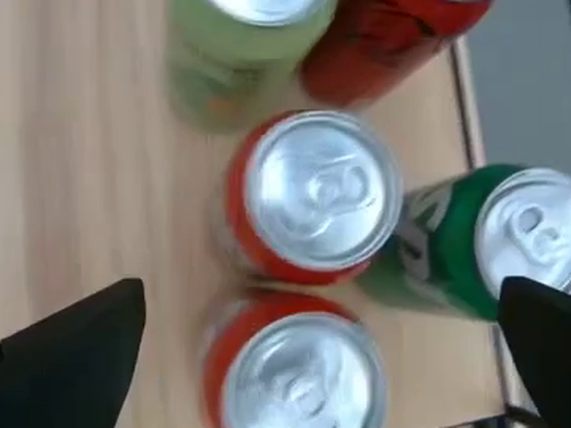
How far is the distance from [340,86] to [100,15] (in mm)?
170

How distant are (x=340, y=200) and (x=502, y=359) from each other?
213 millimetres

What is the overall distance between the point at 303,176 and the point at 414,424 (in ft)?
0.657

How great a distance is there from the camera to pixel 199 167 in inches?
11.39

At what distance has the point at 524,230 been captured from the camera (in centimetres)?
19.1

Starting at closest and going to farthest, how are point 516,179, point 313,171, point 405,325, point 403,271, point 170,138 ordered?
point 313,171 → point 516,179 → point 403,271 → point 170,138 → point 405,325

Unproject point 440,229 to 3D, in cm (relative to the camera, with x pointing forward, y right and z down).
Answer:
(20.4, 6.1, 0.6)

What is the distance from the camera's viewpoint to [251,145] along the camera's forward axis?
0.578ft

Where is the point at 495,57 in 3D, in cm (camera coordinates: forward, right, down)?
(138.9, 57.2, -42.5)

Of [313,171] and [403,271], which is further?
[403,271]

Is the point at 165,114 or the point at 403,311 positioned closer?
the point at 165,114

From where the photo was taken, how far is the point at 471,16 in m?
0.202

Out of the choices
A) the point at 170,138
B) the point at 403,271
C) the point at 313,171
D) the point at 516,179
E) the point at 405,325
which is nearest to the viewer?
the point at 313,171

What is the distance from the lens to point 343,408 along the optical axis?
0.169 metres

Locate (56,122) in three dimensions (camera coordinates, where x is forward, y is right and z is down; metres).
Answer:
(0.316, -0.143, -0.057)

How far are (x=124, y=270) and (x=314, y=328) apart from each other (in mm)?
182

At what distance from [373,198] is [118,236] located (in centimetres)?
19.5

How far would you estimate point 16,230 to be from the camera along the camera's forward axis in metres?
0.304

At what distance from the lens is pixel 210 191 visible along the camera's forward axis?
290mm

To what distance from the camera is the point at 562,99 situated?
4.667 feet

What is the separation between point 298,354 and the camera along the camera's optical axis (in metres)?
0.169

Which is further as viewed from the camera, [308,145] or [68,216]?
[68,216]

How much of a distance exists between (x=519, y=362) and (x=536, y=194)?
0.112 metres
